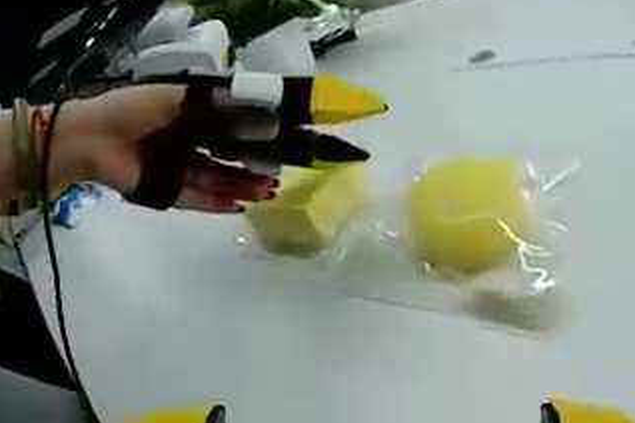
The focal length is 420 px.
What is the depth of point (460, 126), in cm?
41.3
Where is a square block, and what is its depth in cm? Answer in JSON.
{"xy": [302, 210], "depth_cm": 33.2}
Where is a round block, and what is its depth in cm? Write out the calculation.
Pixel: (472, 212)
Edges: (406, 217), (532, 217)
Apparent span = 532 − 406 = 126 px
Real span ≈ 7.9 cm
Depth = focal length × real span ÷ apparent span = 420 × 7.9 ÷ 126 = 26.3 cm
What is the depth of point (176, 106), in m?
0.25
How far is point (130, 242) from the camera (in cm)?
57.2
